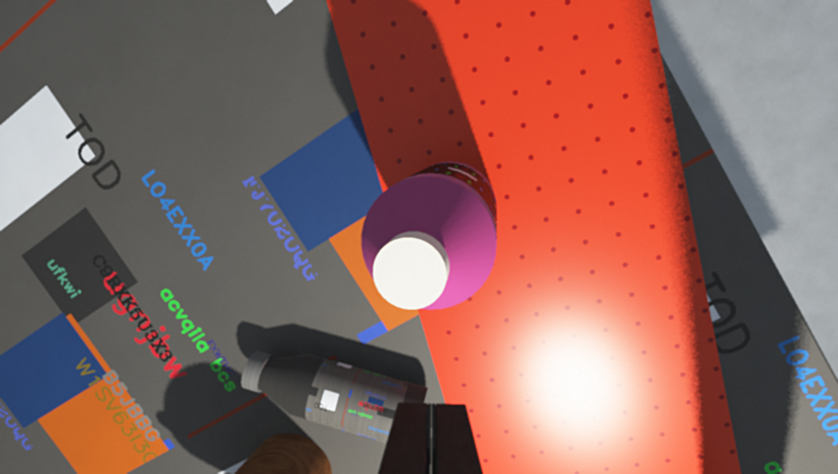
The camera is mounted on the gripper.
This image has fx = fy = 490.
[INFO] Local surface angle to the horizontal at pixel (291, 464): 85 degrees
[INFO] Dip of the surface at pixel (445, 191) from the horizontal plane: 58 degrees
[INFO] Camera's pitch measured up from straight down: 15 degrees
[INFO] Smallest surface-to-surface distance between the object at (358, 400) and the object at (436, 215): 10.4 cm
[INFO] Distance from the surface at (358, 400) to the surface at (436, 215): 20.0 cm
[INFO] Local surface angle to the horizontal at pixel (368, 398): 42 degrees
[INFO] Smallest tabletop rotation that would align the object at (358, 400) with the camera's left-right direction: 12 degrees
